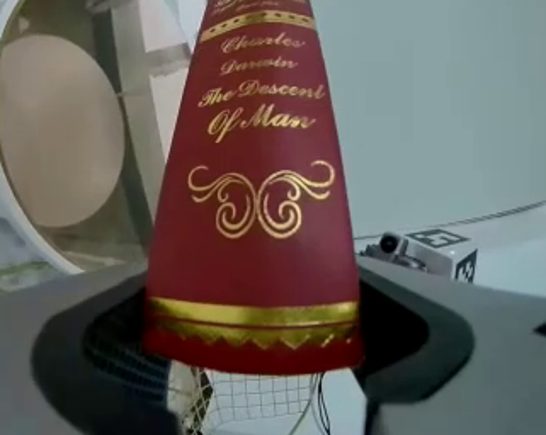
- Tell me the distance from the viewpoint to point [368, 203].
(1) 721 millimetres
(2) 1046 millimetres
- (2) 1046 millimetres
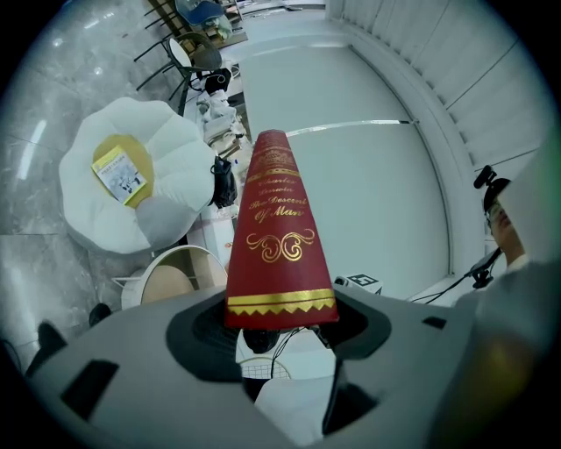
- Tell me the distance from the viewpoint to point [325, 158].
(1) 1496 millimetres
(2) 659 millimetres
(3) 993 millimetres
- (3) 993 millimetres
